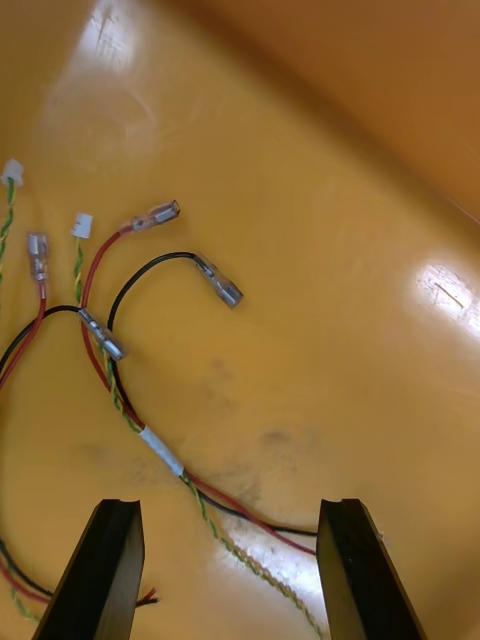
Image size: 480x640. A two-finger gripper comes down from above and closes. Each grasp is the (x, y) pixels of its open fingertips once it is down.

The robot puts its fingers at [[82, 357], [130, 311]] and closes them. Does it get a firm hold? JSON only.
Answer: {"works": true}

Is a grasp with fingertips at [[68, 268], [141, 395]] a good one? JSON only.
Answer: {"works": false, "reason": "slips"}

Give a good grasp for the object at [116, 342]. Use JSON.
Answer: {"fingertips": [[82, 359], [130, 309]]}

